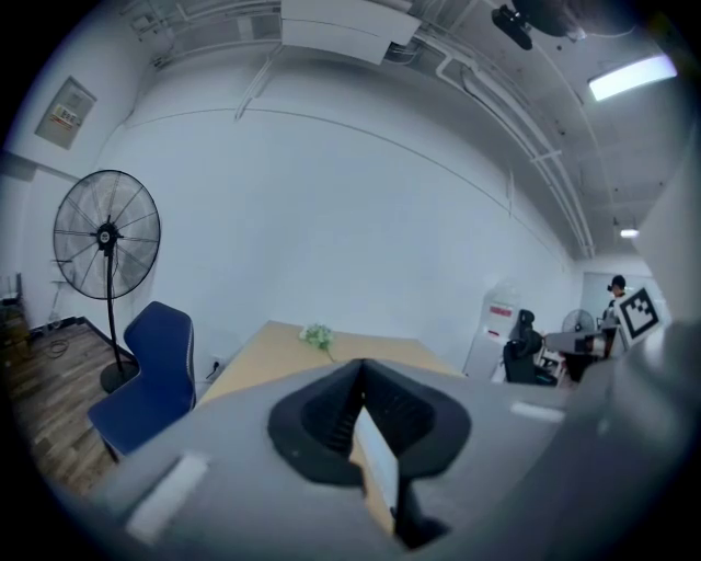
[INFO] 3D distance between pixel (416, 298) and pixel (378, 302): 29.9 cm
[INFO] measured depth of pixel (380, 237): 107.7 cm
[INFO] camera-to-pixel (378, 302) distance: 108.3 cm
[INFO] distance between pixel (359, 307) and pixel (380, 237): 48.4 cm
